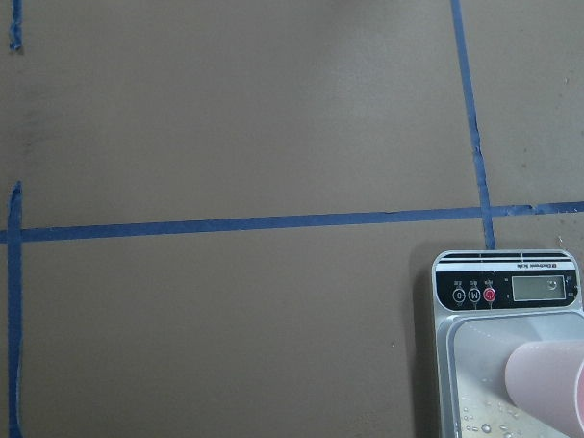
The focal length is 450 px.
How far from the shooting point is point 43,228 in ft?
1.13

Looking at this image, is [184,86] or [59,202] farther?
[184,86]

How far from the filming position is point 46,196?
347mm

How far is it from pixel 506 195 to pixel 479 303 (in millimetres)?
114

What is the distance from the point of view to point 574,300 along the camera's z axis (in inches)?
15.87

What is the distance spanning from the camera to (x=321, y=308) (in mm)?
377

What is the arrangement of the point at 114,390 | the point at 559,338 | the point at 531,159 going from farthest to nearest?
1. the point at 531,159
2. the point at 559,338
3. the point at 114,390

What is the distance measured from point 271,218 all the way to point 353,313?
10.7 centimetres

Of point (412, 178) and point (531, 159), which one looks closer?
point (412, 178)

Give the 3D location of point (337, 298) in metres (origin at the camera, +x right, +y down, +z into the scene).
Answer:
(0.039, 0.068, 0.381)

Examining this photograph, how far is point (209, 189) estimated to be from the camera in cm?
37.3

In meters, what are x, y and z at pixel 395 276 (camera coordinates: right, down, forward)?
(0.092, 0.051, 0.394)

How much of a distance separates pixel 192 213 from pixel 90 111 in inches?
4.56

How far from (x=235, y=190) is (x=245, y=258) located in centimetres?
5.8

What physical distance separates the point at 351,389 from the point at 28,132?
0.33 meters

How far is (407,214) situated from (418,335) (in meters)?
0.11

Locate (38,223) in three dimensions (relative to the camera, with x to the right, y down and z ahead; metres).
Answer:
(-0.195, 0.004, 0.343)

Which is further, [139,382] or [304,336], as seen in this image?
[304,336]

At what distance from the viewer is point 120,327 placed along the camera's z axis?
344mm

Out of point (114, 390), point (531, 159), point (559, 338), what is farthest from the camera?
point (531, 159)

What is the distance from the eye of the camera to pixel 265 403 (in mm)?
356

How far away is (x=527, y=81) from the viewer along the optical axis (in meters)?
0.45

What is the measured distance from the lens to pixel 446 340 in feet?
1.18
